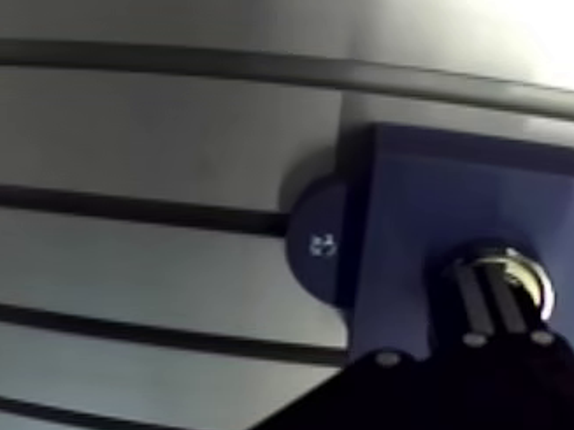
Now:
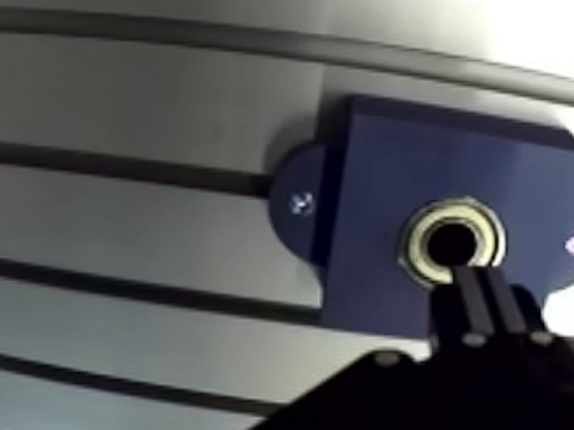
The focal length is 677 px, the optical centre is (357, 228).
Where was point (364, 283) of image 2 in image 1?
[391, 327]
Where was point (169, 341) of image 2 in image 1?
[181, 383]
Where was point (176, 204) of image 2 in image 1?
[182, 243]
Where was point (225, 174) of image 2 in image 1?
[234, 209]
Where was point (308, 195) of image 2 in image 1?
[329, 235]
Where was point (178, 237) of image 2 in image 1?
[186, 278]
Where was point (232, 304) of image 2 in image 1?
[247, 343]
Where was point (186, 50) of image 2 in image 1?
[187, 77]
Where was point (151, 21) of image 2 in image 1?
[146, 46]
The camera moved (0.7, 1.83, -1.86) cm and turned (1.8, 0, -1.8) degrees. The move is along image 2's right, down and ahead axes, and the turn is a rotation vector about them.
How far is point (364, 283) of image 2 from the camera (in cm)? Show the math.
Same point in image 1: (391, 327)
Lens distortion: small
Corrected for the turn = (391, 327) rotated by (-1.8, 0, 1.8) degrees = (388, 350)
Disparity in y = 350 - 283 = 67 px
Pixels from centre = 350 - 228 = 122 px
Depth = (focal length × move down - pixels from centre × move ahead) / disparity = (677 × 1.83 - 122 × (-1.86)) / 67 = (1238.91 - (-226.92)) / 67 = 1465.83 / 67 = 21.9 cm
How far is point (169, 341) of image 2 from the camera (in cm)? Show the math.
Same point in image 1: (181, 383)
Lens distortion: too large to triangulate
Depth by eye ≈ 25.8 cm
